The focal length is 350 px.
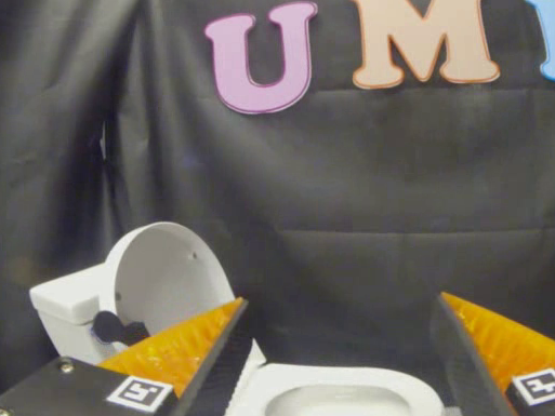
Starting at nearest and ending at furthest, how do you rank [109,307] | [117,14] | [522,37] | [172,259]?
[109,307], [172,259], [522,37], [117,14]

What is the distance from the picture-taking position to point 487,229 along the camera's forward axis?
2.302 ft

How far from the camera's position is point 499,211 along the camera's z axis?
2.258ft

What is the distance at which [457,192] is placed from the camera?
719 millimetres

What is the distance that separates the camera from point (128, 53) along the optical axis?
0.851 meters

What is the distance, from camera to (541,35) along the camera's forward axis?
1.911ft

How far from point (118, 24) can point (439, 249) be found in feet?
3.503

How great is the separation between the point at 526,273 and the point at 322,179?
0.564m

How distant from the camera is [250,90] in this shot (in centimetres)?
84.6

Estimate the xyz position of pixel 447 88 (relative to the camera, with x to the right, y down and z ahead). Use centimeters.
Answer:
(37.7, -30.9, 69.0)

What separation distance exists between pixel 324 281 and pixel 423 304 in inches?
9.94

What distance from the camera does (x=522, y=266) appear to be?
0.685 metres

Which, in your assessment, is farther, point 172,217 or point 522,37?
point 172,217

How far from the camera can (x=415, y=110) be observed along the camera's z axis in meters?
0.722

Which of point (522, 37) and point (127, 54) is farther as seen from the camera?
point (127, 54)

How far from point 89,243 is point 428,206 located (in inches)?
32.05

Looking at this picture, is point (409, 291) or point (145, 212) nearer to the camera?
point (409, 291)

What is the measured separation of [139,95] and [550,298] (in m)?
1.244

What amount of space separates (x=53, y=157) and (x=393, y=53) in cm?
82.9

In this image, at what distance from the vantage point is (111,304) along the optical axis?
359 mm

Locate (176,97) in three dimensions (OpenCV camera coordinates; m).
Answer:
(-0.288, -0.335, 0.908)

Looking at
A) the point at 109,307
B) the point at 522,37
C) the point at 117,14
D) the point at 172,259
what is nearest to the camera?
the point at 109,307

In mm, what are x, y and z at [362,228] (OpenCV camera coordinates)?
(195, 57, 802)
